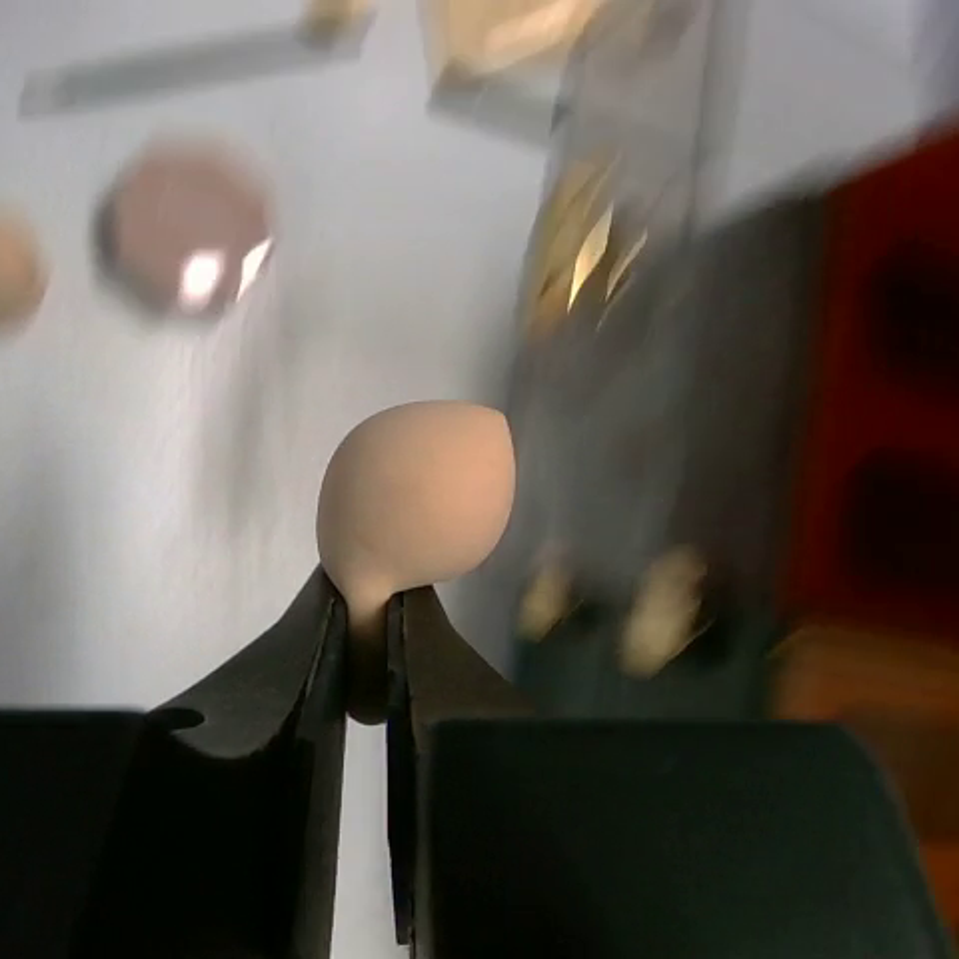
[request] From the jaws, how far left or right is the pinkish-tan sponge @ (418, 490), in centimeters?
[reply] 0.8 centimetres right
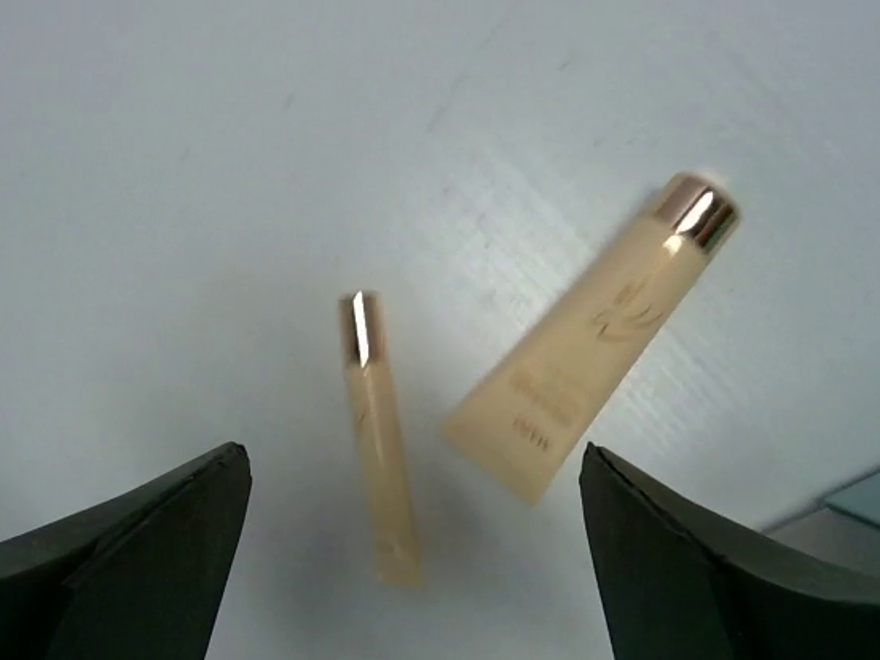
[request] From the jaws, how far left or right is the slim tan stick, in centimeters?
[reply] 1.9 centimetres left
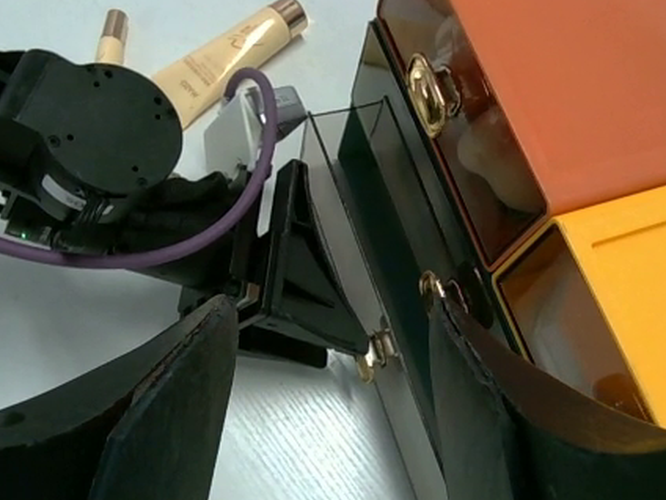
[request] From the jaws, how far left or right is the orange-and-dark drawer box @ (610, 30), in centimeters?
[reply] 12.0 centimetres right
